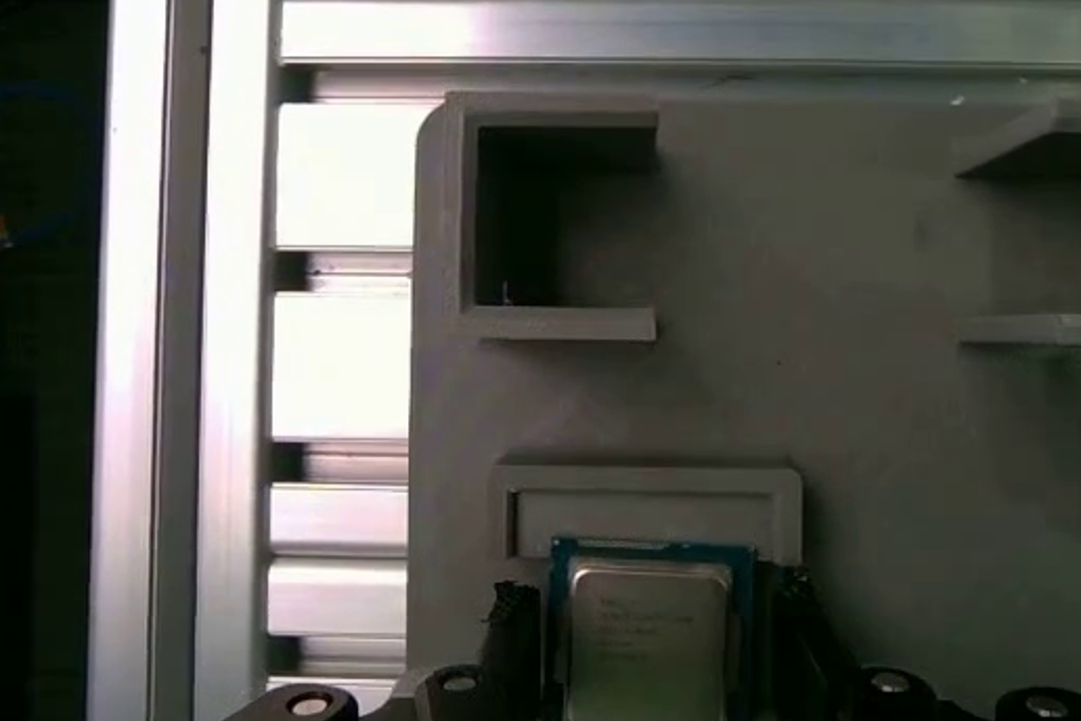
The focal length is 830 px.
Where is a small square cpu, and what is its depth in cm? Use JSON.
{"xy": [648, 617], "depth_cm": 14.9}
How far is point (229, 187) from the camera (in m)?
0.17
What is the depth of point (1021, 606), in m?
0.16
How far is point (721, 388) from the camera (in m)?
0.16
